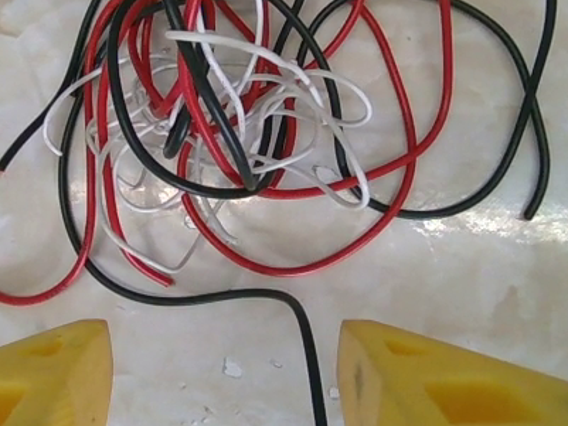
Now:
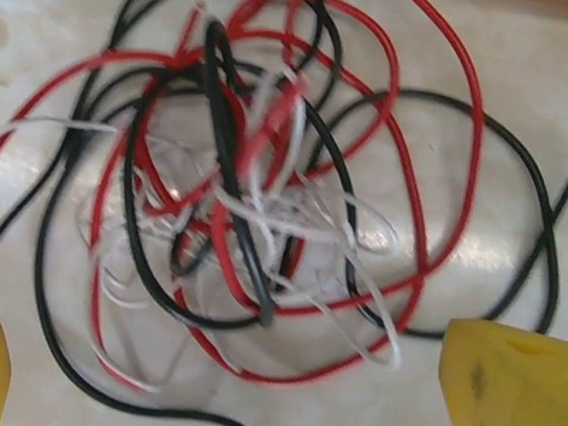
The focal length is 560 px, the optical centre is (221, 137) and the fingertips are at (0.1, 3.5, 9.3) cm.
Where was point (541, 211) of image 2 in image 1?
[522, 82]
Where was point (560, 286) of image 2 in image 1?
[550, 154]
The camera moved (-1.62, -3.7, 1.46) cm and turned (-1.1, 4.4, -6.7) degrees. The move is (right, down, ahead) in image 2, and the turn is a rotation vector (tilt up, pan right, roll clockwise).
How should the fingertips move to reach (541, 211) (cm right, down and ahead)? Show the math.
Match in image 1: (522, 82)
Lens distortion: small
Corrected for the turn = (522, 82) rotated by (1.1, -4.4, 6.7) degrees = (474, 105)
Disparity in y = 105 − 211 = -106 px
Pixels from centre = 105 − 137 = -32 px
Depth = (focal length × move down − pixels from centre × move ahead) ÷ disparity = (560 × (-3.7) − (-32) × 1.46) ÷ (-106) = (-2072 − (-46.72)) ÷ (-106) = -2025.28 ÷ (-106) = 19.1 cm
Right of the camera ≈ 11.1 cm
Down from the camera ≈ 2.6 cm
From the fingertips = (right, down, depth) − fingertips = (11.1, 2.6, 19.1) − (0.1, 3.5, 9.3) = (11.0, -0.9, 9.8) cm
Between the fingers? no
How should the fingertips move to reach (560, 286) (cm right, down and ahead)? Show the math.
Match in image 1: (550, 154)
Lens distortion: small
Corrected for the turn = (550, 154) rotated by (1.1, -4.4, 6.7) degrees = (491, 177)
Disparity in y = 177 − 286 = -109 px
Pixels from centre = 177 − 137 = 40 px
Depth = (focal length × move down − pixels from centre × move ahead) ÷ disparity = (560 × (-3.7) − 40 × 1.46) ÷ (-109) = (-2072 − 58.4) ÷ (-109) = -2130.4 ÷ (-109) = 19.5 cm
Right of the camera ≈ 12.0 cm
Down from the camera ≈ 5.3 cm
From the fingertips = (right, down, depth) − fingertips = (12.0, 5.3, 19.5) − (0.1, 3.5, 9.3) = (11.9, 1.8, 10.2) cm
Between the fingers? no
